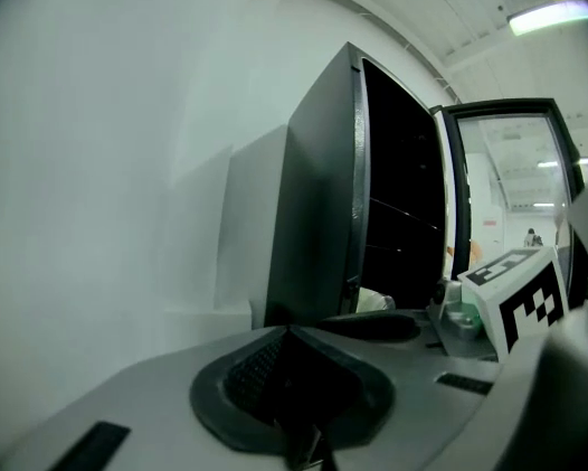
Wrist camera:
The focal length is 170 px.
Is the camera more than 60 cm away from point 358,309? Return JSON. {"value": false}
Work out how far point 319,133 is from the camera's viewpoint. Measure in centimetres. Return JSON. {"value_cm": 34.8}
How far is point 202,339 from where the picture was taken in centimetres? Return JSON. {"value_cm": 37.7}
